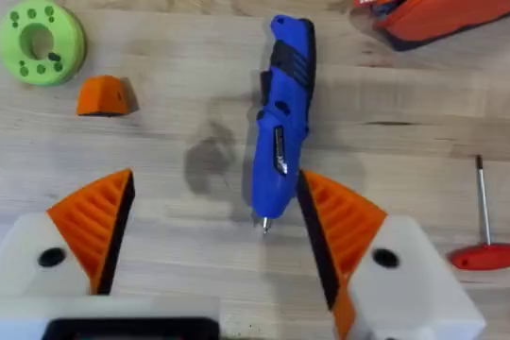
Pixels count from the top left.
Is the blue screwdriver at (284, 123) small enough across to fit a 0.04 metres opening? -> No
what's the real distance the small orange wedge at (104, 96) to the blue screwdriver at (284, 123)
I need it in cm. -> About 17.2 centimetres
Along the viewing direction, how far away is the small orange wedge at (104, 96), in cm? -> About 31.6 centimetres
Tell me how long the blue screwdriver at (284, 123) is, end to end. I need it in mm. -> About 198 millimetres
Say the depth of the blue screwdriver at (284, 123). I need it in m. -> About 0.338 metres
